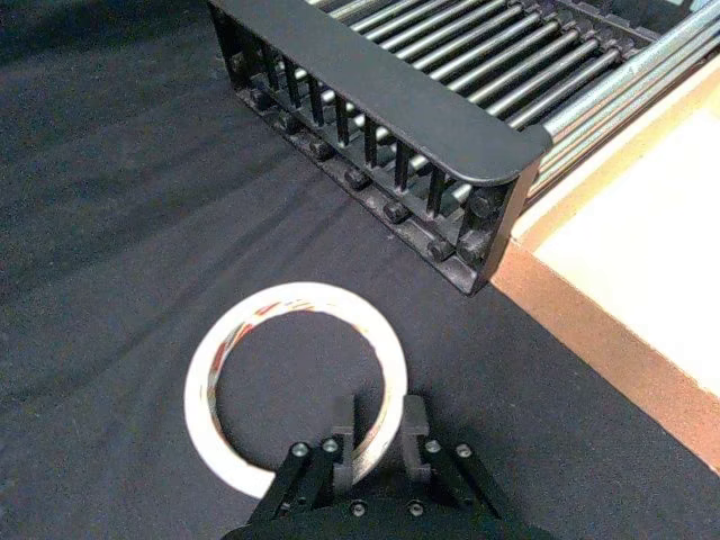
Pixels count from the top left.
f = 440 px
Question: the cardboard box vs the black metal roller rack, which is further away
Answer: The cardboard box.

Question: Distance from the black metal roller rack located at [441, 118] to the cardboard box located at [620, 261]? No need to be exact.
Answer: 13 cm.

